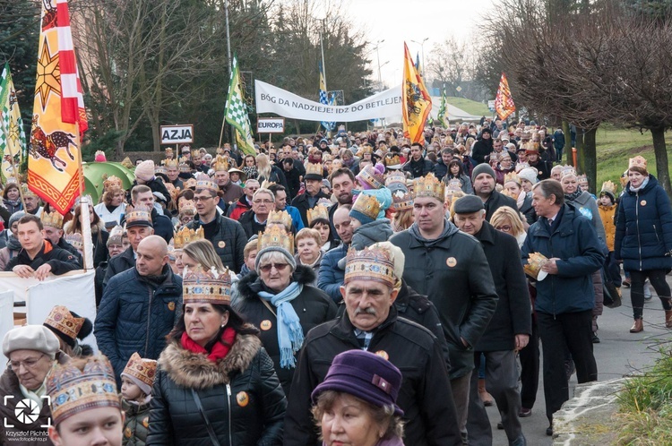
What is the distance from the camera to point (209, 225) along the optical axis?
9664mm

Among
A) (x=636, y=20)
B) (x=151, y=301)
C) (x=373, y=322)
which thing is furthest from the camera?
(x=636, y=20)

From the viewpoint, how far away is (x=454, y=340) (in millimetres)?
6523

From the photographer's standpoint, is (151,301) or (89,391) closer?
(89,391)

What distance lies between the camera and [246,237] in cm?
983

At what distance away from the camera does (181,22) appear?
41250 millimetres

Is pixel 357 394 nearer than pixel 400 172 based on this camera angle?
Yes

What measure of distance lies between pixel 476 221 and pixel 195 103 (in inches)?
1507

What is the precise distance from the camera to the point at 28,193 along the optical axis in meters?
14.6

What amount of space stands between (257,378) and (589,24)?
18.9 meters

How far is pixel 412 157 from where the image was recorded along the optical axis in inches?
790

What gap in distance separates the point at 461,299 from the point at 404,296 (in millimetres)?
1312

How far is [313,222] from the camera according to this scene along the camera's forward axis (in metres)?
10.1

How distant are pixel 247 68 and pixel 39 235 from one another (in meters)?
39.8

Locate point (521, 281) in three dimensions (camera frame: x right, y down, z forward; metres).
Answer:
(1.47, 0.46, 7.59)

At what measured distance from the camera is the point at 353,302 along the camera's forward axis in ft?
14.9

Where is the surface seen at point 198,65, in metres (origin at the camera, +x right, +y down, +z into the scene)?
(-5.88, -6.73, 41.00)

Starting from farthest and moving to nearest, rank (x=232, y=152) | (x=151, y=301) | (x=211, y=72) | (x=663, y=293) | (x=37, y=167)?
1. (x=211, y=72)
2. (x=232, y=152)
3. (x=663, y=293)
4. (x=37, y=167)
5. (x=151, y=301)

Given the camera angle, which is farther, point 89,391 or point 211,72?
point 211,72

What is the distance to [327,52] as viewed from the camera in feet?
209

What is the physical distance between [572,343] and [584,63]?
13.1 m

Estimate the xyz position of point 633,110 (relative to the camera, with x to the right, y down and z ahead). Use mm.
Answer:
(5969, -2260, 19266)

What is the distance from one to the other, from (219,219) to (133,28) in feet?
92.9
